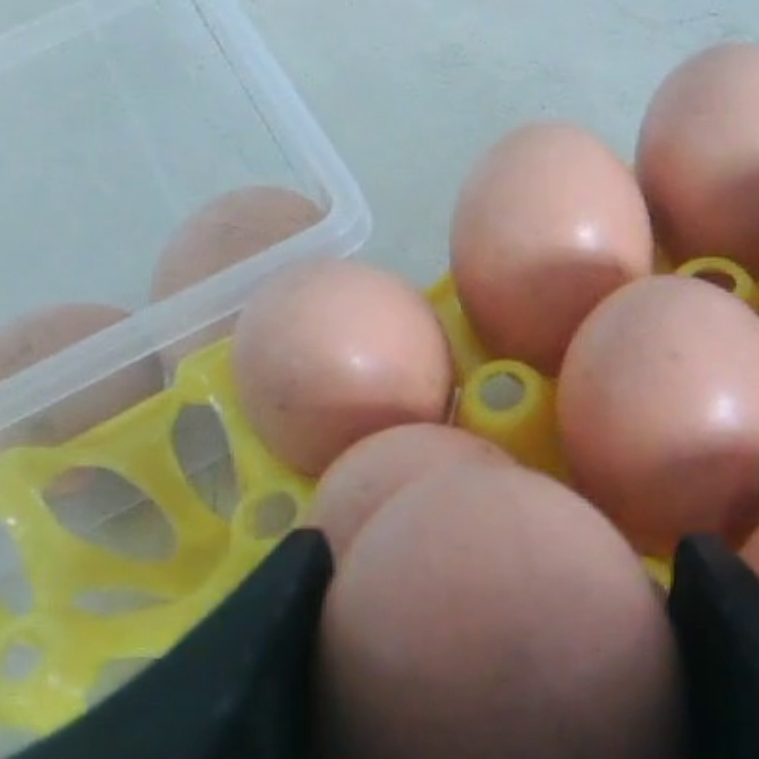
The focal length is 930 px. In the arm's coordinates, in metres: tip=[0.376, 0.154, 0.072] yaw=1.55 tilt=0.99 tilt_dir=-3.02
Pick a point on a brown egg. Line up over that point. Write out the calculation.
Brown egg: at (552, 223)
Spot straight below the gripper: (504, 598)
Error right in the picture ≈ 0.005 m
Error up in the picture ≈ 0.078 m
Picture right, in the arm's axes = (cos(yaw), sin(yaw)) = (cos(1.55), sin(1.55)) = (0.021, 1.000)
Picture up, in the arm's axes = (-sin(yaw), cos(yaw)) = (-1.000, 0.021)
Move = error right * picture right + error up * picture up = 0.005 * (0.021, 1.000) + 0.078 * (-1.000, 0.021) = (-0.078, 0.007) m
New position = tip + move = (0.376, 0.154) + (-0.078, 0.007) = (0.298, 0.161) m
Distance to move = sqrt((-0.078)^2 + 0.007^2) = 0.078 m
Lined up already (within 0.02 m)? 0.078 >= 0.02, so no
